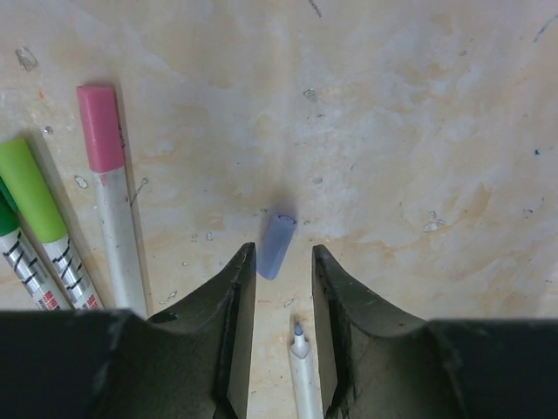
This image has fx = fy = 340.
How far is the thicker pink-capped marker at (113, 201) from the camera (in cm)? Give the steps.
Actual size ~ 1.2 cm
Edges: (98, 204), (129, 199)
Apparent size = sqrt((129 - 98)**2 + (204 - 199)**2) = 31 px
Distance = focal length * actual size / apparent size = 340 * 1.2 / 31 = 13.2 cm
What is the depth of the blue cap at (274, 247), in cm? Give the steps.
Actual size ~ 3.2 cm
Edges: (263, 276), (286, 216)
Apparent size = sqrt((286 - 263)**2 + (276 - 216)**2) = 64 px
Distance = focal length * actual size / apparent size = 340 * 3.2 / 64 = 17.0 cm
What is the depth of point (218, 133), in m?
0.141
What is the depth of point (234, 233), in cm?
16.2
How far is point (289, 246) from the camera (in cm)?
17.0
